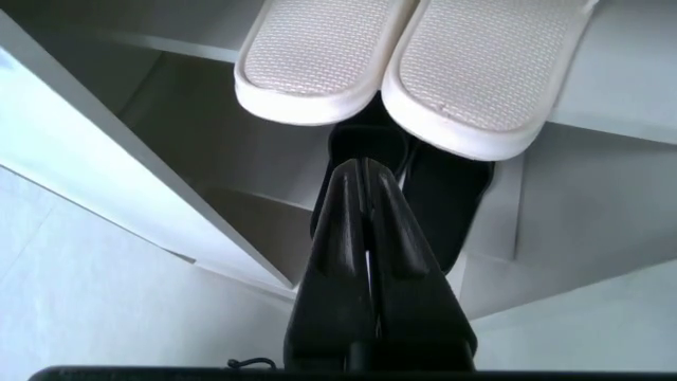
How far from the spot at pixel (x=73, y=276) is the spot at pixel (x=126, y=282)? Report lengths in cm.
14.1 centimeters
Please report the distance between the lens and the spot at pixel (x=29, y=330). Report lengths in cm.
77.4 centimeters
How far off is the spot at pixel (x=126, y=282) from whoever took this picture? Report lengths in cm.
78.9 centimeters
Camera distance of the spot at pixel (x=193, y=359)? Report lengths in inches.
27.7 inches
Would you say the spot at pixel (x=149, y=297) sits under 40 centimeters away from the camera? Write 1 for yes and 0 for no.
0
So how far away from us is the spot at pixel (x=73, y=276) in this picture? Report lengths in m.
0.811 meters
